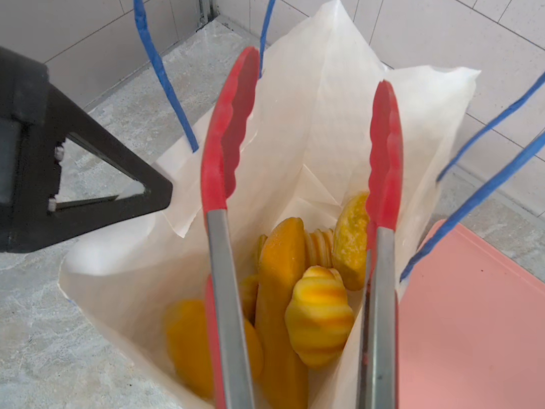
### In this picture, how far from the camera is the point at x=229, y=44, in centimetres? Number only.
70.1

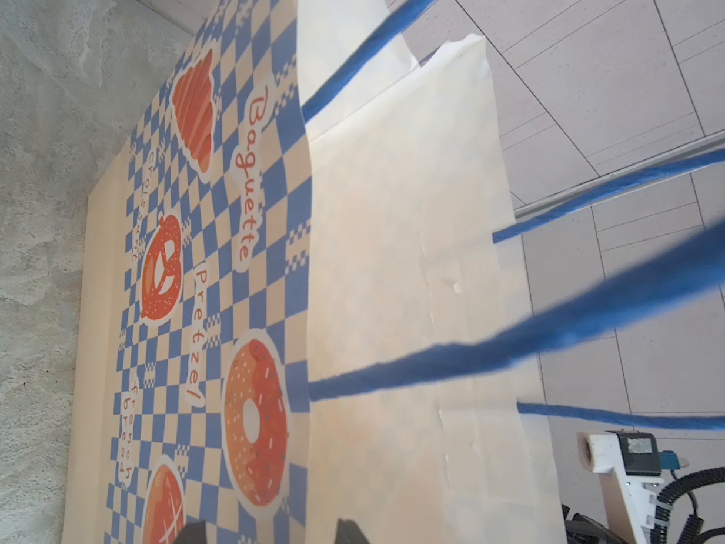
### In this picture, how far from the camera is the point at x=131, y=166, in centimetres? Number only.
24.5

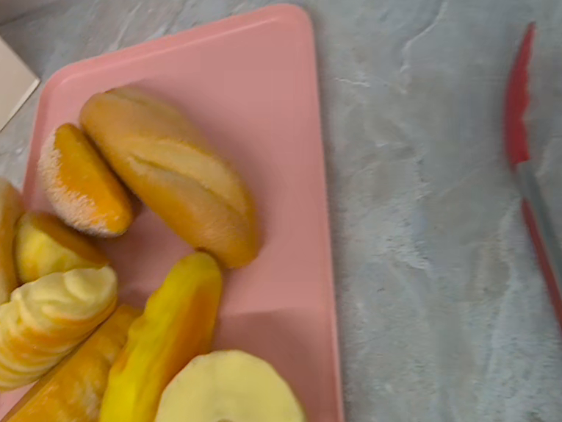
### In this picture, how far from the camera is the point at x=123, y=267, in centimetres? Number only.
37.2

